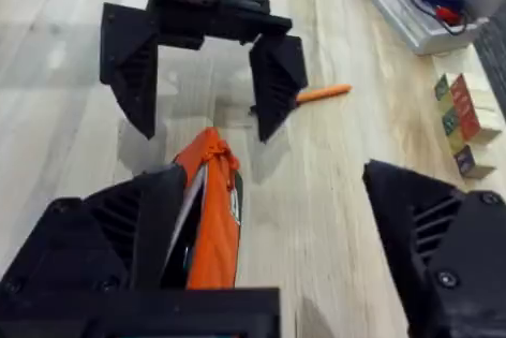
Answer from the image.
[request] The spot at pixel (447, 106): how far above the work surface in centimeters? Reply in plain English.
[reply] Measured up from the work surface, the spot at pixel (447, 106) is at 1.6 cm.
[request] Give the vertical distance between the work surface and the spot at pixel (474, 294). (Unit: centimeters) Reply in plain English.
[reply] The spot at pixel (474, 294) is 28.4 cm above the work surface.
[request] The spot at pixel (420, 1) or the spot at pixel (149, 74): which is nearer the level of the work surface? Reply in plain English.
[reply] The one that's lower is the spot at pixel (420, 1).
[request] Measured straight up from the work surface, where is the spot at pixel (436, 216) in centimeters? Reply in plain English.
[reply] Relative to the work surface, the height of the spot at pixel (436, 216) is 26.9 cm.
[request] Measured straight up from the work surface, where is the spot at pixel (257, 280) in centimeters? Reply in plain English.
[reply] The spot at pixel (257, 280) is 0.0 cm above the work surface.
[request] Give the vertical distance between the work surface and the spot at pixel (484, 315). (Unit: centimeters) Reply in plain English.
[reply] Relative to the work surface, the height of the spot at pixel (484, 315) is 28.5 cm.
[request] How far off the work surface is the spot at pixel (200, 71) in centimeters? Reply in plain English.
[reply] Measured up from the work surface, the spot at pixel (200, 71) is at 0.0 cm.
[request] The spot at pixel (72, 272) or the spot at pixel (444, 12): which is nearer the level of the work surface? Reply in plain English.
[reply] Of the spot at pixel (72, 272) and the spot at pixel (444, 12), the spot at pixel (444, 12) is lower.
